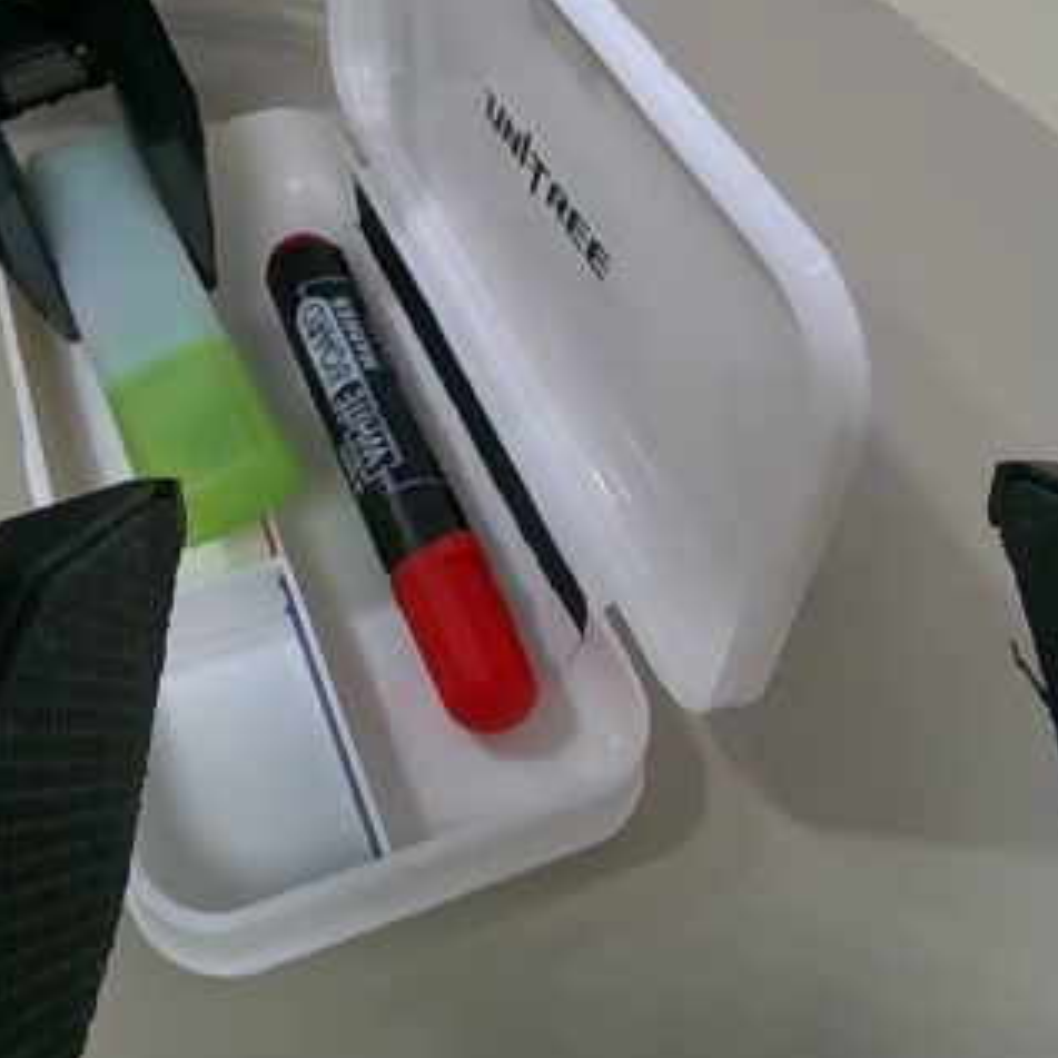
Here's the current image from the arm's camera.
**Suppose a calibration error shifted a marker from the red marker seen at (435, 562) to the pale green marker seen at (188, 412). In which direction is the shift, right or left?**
Left.

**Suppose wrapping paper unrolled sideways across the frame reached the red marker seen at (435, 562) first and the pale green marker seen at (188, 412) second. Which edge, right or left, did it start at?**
Right.

